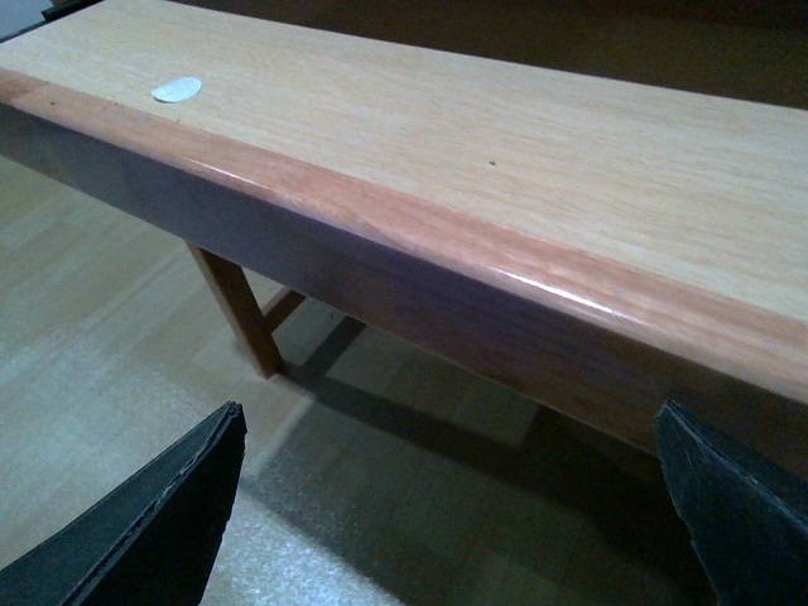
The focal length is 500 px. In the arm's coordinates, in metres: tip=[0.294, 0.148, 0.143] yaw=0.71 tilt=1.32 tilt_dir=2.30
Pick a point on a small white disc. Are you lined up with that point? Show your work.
Small white disc: pixel (178, 89)
Going straight down, the gripper lands at: (442, 461)
Offset right in the image: about -0.123 m
Offset up in the image: about 0.198 m
Image right, in the arm's axes = (cos(yaw), sin(yaw)) = (cos(0.71), sin(0.71)) = (0.758, 0.652)
Image up, in the arm's axes = (-sin(yaw), cos(yaw)) = (-0.652, 0.758)
Move = offset right * image right + offset up * image up = -0.123 * (0.758, 0.652) + 0.198 * (-0.652, 0.758) = (-0.222, 0.070) m
New position = tip + move = (0.294, 0.148) + (-0.222, 0.070) = (0.072, 0.218) m
Length of the move = sqrt((-0.222)^2 + 0.070^2) = 0.233 m
Lined up (within 0.02 m)? 0.233 >= 0.02, so no
